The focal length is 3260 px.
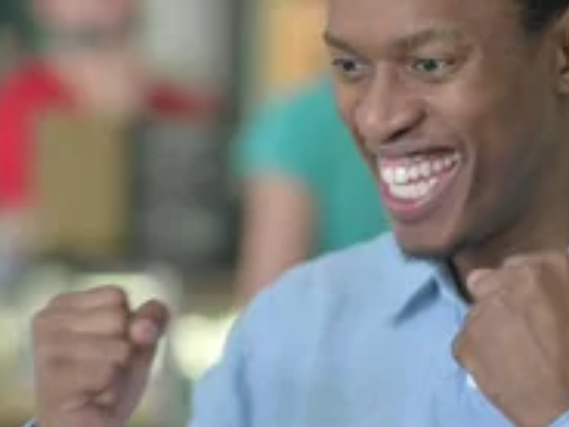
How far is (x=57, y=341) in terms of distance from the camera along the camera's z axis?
2000 mm

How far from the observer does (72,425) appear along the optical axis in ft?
6.59

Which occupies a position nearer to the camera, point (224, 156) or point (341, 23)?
point (341, 23)

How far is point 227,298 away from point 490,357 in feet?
16.9

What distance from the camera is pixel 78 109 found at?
6283mm

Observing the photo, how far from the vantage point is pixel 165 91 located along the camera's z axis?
6.57 metres

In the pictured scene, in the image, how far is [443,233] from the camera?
1991 millimetres

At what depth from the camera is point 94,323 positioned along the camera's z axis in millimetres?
1990

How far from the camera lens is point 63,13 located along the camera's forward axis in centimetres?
621

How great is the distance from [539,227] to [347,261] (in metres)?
0.20

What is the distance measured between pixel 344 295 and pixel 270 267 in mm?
2101

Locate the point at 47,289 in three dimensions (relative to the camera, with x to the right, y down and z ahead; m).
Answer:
(-0.44, 0.14, 6.02)

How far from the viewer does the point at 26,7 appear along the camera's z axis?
10.00 metres

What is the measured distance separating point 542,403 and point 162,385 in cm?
341

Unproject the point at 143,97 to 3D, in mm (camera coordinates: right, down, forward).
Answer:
(-274, -226, 6353)

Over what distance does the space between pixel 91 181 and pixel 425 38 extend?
14.2 feet

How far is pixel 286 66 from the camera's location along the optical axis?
885 cm

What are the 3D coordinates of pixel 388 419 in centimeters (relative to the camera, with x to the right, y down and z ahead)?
(7, 13, 214)

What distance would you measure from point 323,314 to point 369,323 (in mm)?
38
